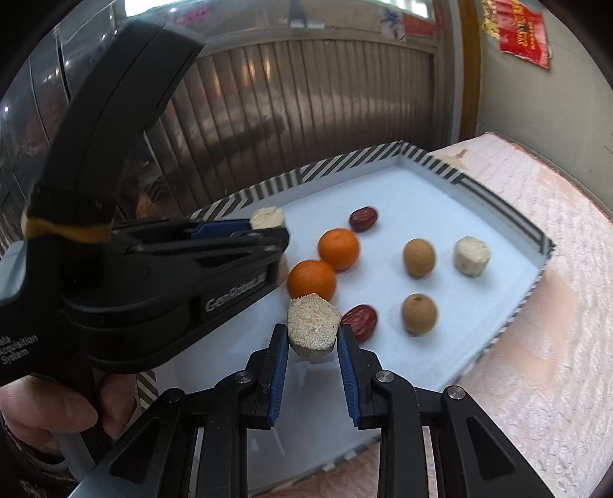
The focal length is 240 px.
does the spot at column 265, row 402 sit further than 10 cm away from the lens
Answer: No
